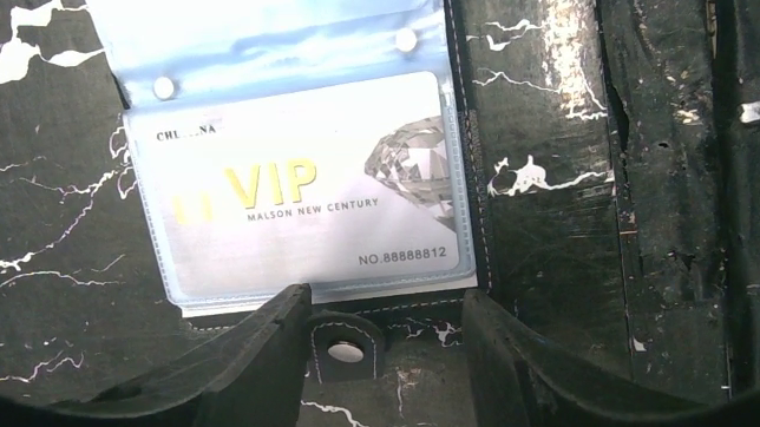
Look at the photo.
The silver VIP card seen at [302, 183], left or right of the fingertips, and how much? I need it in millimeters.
23mm to the left, roughly.
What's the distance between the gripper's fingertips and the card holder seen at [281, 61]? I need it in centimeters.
I estimate 7.2cm.
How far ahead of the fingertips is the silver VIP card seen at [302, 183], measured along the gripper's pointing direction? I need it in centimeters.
It's 2.1cm.
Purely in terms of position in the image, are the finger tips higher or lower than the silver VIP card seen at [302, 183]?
In the image, the finger tips appear lower than the silver VIP card seen at [302, 183].
